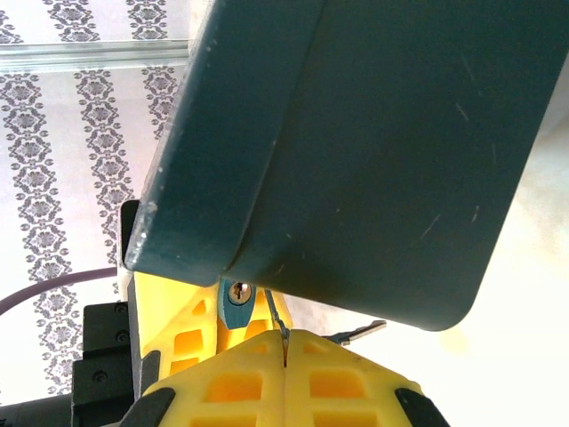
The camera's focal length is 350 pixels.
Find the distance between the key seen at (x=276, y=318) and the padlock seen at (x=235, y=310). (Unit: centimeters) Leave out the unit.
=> 1.7
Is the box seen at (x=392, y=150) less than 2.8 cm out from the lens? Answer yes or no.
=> No
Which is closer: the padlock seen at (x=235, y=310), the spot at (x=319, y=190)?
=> spot at (x=319, y=190)
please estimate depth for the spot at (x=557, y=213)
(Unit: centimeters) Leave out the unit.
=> 11.3
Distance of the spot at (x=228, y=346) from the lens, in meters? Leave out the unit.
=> 0.125
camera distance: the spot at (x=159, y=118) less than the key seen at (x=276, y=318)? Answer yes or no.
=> No
